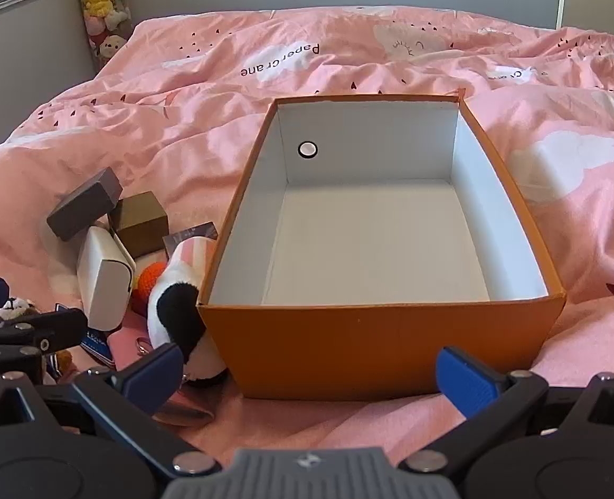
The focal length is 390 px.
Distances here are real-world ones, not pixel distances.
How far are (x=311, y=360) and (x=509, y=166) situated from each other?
0.941 feet

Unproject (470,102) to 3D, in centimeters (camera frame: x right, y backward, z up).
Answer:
(23.7, -51.2, 21.5)

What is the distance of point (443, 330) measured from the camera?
21.2 centimetres

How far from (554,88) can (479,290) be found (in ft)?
1.184

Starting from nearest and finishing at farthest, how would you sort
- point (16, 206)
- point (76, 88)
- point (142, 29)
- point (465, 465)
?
1. point (465, 465)
2. point (16, 206)
3. point (76, 88)
4. point (142, 29)

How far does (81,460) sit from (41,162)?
1.469 ft

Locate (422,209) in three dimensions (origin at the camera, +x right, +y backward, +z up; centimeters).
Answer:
(12.9, -42.8, 4.5)

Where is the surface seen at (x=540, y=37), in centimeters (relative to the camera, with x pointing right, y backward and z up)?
(60.2, -77.9, 55.2)

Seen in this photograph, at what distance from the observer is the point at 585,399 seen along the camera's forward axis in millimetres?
66

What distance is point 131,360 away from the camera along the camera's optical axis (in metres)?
0.261

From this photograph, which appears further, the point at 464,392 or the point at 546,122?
the point at 546,122

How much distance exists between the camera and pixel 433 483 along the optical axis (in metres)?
0.050

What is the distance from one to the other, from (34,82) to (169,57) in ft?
2.560

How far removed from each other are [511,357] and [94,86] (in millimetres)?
872

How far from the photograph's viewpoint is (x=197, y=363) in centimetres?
25.7

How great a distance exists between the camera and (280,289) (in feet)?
1.201

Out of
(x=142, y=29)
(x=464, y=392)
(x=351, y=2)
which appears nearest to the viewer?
(x=464, y=392)

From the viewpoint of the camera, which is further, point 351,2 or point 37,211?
point 351,2

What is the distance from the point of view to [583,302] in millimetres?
229

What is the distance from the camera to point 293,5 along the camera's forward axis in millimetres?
1376

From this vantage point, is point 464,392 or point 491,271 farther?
point 491,271

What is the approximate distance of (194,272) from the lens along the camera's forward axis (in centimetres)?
27.4

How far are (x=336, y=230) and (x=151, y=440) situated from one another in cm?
36.8
